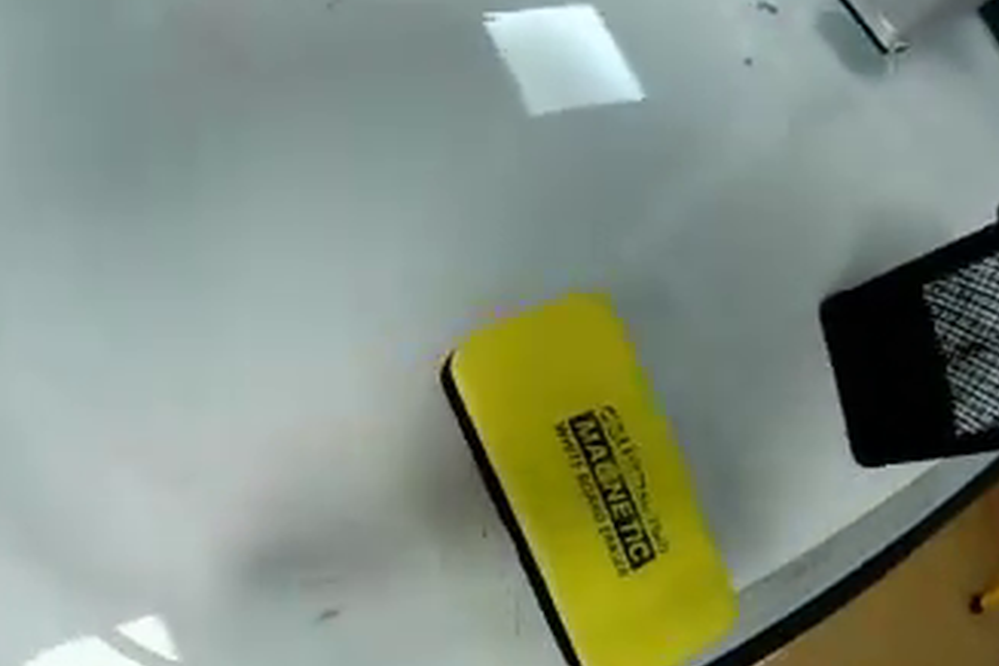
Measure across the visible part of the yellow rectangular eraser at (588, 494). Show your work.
Actual span ≈ 5.4 cm
Endpoints: (510, 530), (681, 454)
Span in pixels = √((681 - 510)² + (530 - 454)²) = 187 px
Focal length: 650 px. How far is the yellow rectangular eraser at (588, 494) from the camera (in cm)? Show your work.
Distance = focal length × actual span / span in pixels = 650 × 5.4 / 187 = 18.8 cm
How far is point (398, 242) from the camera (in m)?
0.20
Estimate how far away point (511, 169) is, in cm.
20.9
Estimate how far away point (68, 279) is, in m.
0.17
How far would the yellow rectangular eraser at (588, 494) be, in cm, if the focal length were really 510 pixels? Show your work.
Distance = focal length × actual span / span in pixels = 510 × 5.4 / 187 = 14.7 cm
